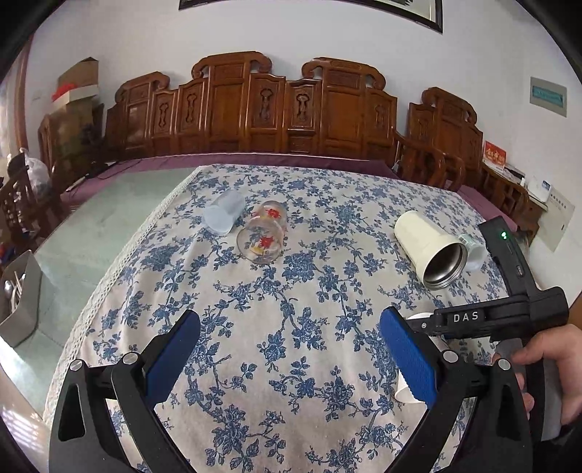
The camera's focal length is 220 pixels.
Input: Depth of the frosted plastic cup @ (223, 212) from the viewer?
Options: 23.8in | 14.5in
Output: 14.5in
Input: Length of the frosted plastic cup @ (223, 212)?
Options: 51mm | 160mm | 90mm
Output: 90mm
